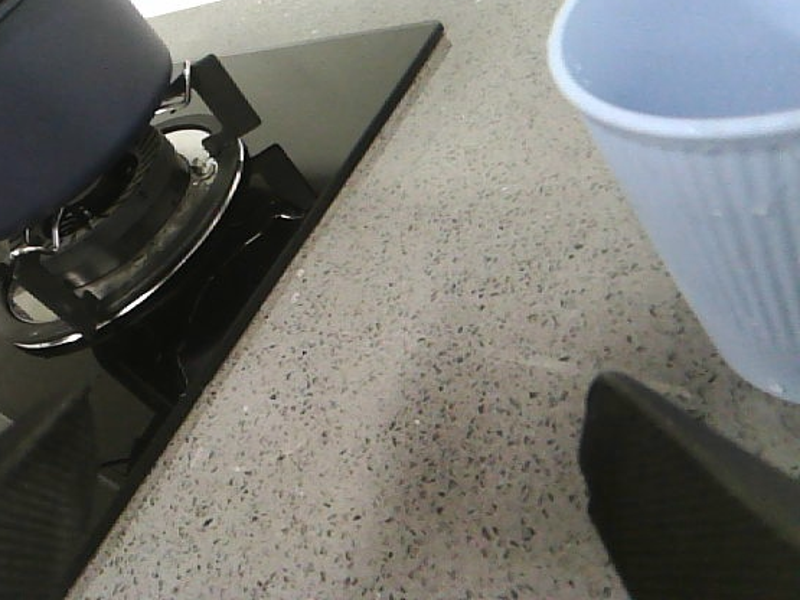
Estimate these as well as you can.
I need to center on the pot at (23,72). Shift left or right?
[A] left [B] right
[A] left
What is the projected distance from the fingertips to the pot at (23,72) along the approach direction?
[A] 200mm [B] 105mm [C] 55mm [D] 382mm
[A] 200mm
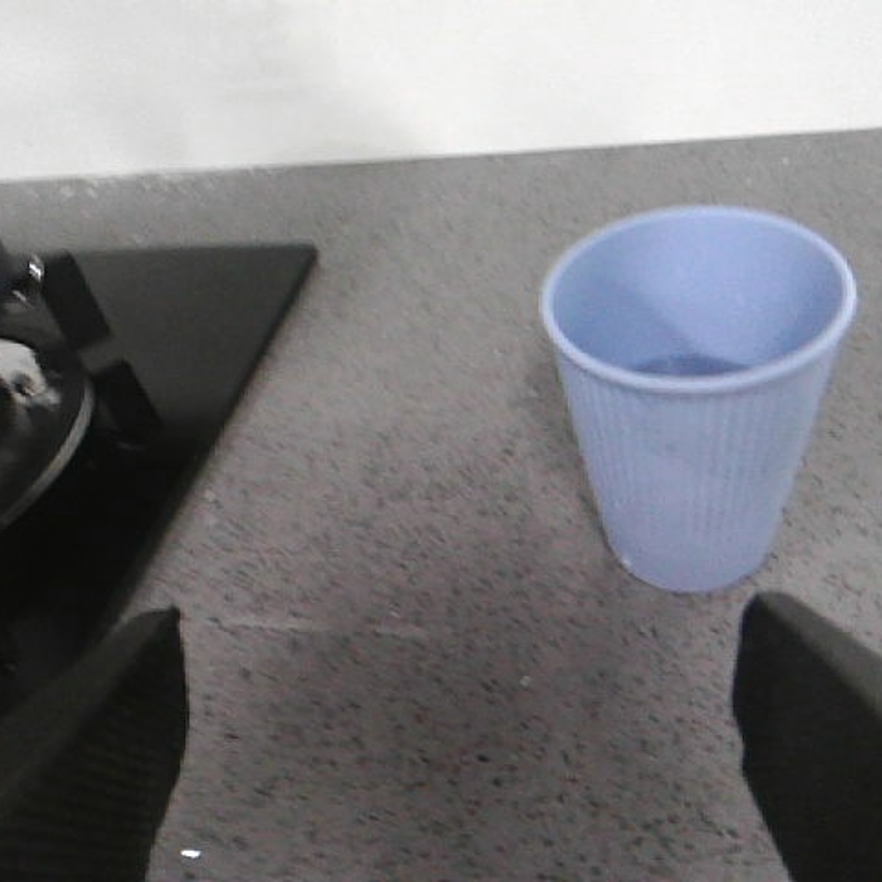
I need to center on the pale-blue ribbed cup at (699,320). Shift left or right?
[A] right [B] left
[A] right
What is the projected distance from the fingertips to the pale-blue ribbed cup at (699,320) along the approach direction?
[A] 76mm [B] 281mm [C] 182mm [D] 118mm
[C] 182mm
